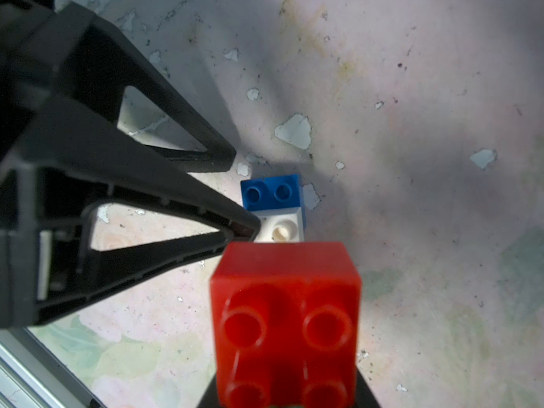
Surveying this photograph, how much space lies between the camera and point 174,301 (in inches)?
7.32

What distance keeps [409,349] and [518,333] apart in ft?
0.199

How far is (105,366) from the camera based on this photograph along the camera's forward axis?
0.206 meters

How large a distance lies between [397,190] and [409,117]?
0.122 ft

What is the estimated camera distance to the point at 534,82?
0.128 metres

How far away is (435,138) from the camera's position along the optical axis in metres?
0.140

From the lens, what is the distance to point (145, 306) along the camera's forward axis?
19.1 cm

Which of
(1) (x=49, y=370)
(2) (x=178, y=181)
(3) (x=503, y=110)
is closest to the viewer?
(2) (x=178, y=181)

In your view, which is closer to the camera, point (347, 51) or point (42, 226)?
point (42, 226)

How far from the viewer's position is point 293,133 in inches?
6.06

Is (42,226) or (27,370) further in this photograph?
(27,370)

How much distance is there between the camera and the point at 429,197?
0.477 feet

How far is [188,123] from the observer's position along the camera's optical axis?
0.136m

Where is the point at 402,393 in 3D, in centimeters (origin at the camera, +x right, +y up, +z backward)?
(8.4, -11.3, -16.5)

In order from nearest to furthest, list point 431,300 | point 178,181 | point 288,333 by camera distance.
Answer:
1. point 288,333
2. point 178,181
3. point 431,300

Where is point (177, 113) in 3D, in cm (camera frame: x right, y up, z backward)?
(-4.6, 4.1, -13.0)

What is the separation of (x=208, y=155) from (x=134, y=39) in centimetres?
8.5

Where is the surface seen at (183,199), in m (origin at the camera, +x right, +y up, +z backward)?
(-0.028, 0.001, -0.086)

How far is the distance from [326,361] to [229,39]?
0.158 m

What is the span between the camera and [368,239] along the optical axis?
0.155 metres

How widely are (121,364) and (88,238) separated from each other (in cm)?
16.5

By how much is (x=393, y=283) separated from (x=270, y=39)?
15.0cm

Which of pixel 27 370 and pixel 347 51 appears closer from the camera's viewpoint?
pixel 347 51
